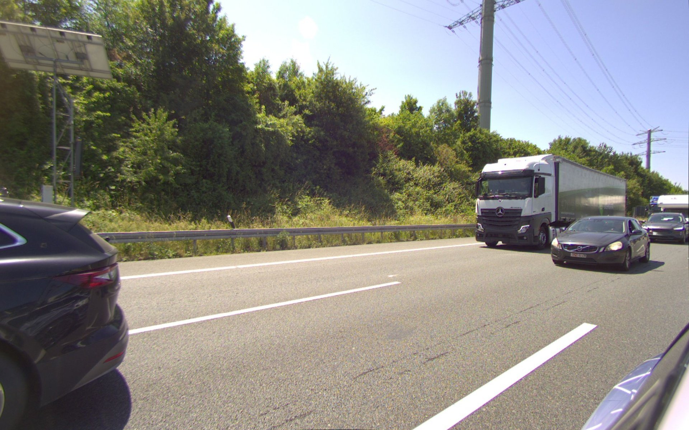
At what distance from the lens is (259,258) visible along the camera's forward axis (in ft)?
36.1

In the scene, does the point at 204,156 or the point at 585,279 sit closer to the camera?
the point at 585,279

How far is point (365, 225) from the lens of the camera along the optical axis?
19438 mm

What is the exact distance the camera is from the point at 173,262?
32.4 feet

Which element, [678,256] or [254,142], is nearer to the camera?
[678,256]

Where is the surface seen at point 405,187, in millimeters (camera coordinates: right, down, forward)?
(4982, -1709, 27163)

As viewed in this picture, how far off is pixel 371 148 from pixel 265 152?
13584mm

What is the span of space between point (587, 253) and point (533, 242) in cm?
475

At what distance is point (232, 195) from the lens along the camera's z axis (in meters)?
17.7

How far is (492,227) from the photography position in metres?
15.2

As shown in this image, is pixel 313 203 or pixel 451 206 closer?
pixel 313 203

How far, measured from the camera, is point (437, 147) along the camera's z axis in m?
34.1

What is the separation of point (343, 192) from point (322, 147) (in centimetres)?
321

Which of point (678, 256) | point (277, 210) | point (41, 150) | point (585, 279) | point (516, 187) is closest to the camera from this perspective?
point (585, 279)

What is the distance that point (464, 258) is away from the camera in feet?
37.2

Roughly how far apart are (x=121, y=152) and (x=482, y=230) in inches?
640

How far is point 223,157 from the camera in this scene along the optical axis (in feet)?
57.0

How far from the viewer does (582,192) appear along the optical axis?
17823mm

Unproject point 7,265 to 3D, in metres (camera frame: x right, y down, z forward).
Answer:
(-2.03, 0.32, 2.18)

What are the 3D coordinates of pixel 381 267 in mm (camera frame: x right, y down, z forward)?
(1115, 1447, 9494)

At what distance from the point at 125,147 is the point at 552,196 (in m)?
18.5

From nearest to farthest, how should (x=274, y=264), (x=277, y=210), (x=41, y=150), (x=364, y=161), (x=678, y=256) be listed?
(x=274, y=264) → (x=678, y=256) → (x=41, y=150) → (x=277, y=210) → (x=364, y=161)

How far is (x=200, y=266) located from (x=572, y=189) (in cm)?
1657
